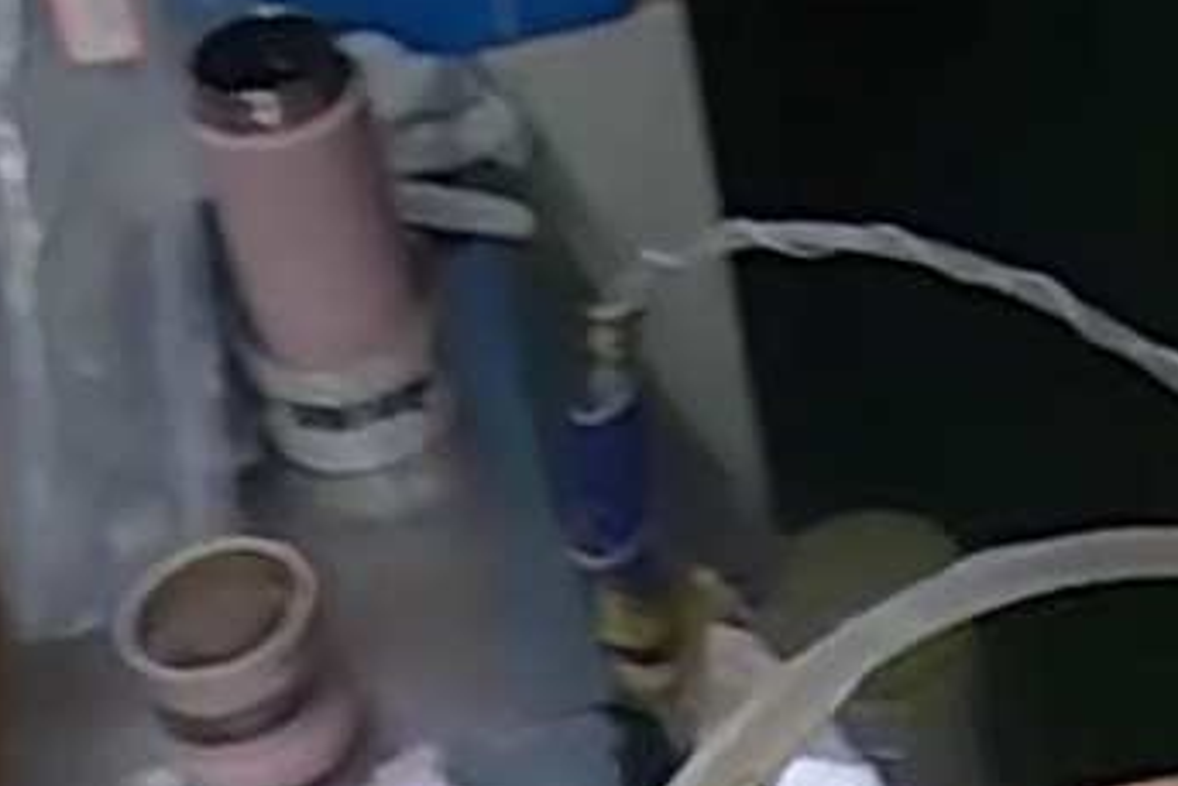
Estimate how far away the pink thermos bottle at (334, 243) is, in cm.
89.5
